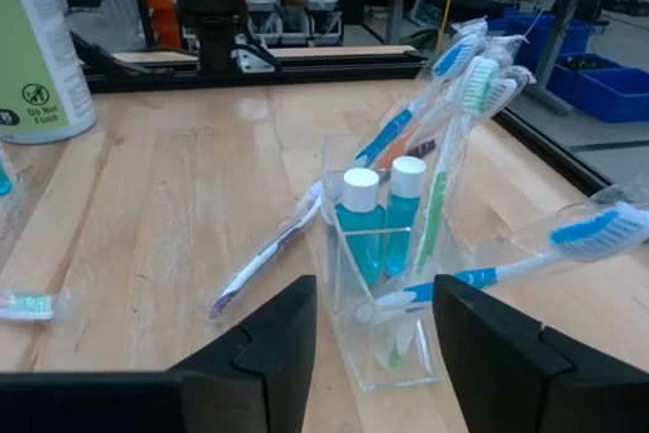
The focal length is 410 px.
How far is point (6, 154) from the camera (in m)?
0.434
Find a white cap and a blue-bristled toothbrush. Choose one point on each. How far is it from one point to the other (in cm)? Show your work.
White cap: at (360, 189), depth ≈ 23.8 cm
Blue-bristled toothbrush: at (452, 63), depth ≈ 23.7 cm
Gap in the image plane ≈ 9.2 cm
Depth gap = 23.8 − 23.7 = 0.1 cm
Total distance = √(gap in the image plane² + depth gap²) = √(9.2² + 0.1²) = 9.2 cm
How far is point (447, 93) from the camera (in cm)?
24.1
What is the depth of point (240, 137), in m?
0.490
